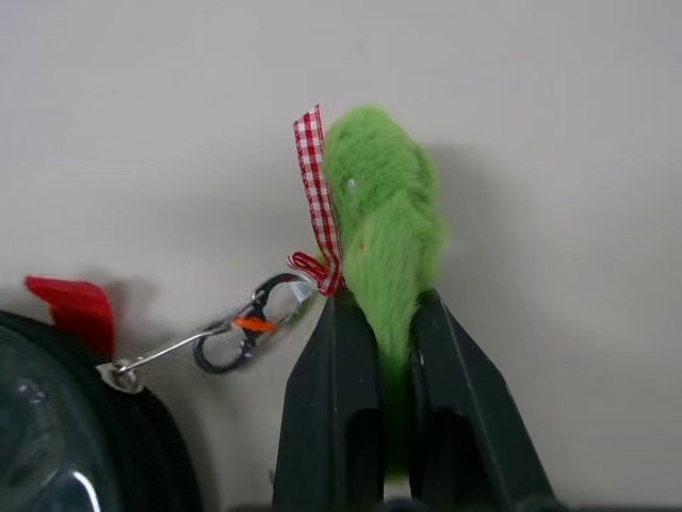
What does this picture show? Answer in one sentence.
A dark gripper is holding a fuzzy green plush item with a red and white checkered ribbon above a pale surface.
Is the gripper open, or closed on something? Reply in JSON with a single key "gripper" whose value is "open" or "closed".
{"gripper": "closed"}
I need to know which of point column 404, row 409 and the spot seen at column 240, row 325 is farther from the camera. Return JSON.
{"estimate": "spot seen at column 240, row 325"}
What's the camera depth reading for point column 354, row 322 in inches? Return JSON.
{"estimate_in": 2.8}
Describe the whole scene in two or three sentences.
A dark two-fingered gripper reaches in from the bottom and pinches a fuzzy green object that has a checkered ribbon beside it. At the lower left is a dark rounded item with a red tab, joined by a thin cord to a small dark clasp near the ribbon. Everything is set against a plain, pale surface.
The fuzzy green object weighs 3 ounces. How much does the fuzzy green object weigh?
3 ounces
